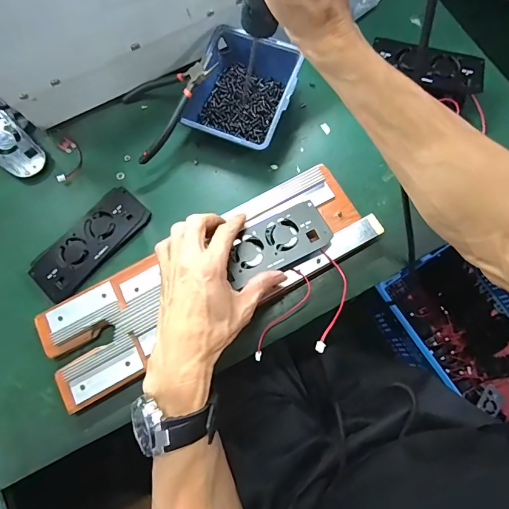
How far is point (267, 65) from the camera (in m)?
0.464
